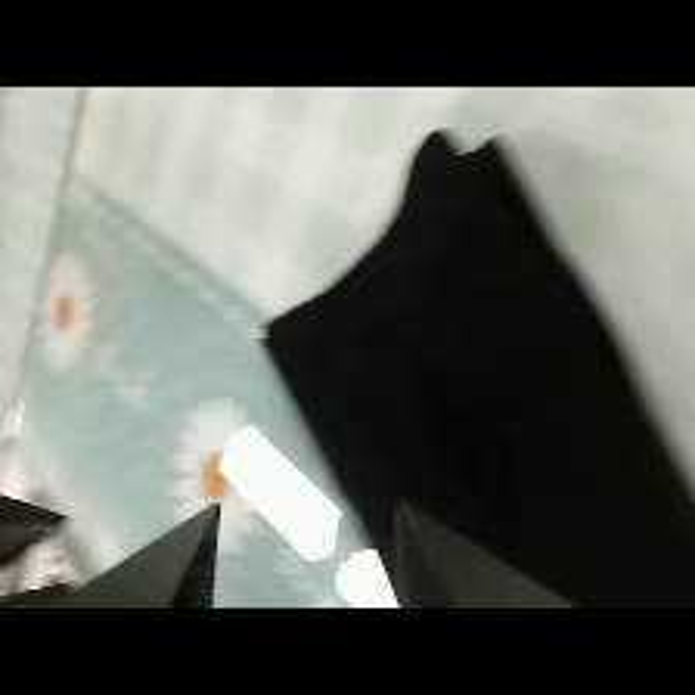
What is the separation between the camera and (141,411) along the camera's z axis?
0.630m

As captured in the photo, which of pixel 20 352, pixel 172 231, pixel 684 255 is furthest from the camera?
pixel 20 352

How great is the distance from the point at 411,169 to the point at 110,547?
0.469 meters

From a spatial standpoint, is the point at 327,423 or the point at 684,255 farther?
the point at 327,423

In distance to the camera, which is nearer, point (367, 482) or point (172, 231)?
point (367, 482)

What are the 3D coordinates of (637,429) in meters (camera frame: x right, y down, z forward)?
(0.149, 0.019, 0.317)

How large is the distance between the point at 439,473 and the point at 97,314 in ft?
1.370

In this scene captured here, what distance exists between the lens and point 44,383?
2.542ft

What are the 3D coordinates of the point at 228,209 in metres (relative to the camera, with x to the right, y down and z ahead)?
(-0.054, -0.130, 0.524)

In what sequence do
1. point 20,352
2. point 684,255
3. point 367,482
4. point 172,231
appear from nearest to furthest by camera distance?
point 684,255 → point 367,482 → point 172,231 → point 20,352

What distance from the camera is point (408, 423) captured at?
15.44 inches

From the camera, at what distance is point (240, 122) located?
508mm

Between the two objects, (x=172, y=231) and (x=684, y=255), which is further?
(x=172, y=231)

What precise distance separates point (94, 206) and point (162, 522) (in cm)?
30.5

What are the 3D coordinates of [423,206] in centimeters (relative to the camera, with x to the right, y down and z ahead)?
(6.5, -9.7, 38.2)

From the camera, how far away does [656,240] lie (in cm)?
30.8

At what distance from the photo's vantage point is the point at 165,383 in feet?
1.962

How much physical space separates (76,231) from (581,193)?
51.9 cm

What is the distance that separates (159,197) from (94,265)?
5.01 inches

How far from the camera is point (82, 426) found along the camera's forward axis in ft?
2.342

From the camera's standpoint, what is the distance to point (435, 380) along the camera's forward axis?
382 millimetres

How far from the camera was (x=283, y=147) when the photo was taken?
1.562 ft

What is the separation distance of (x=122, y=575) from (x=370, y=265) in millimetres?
298
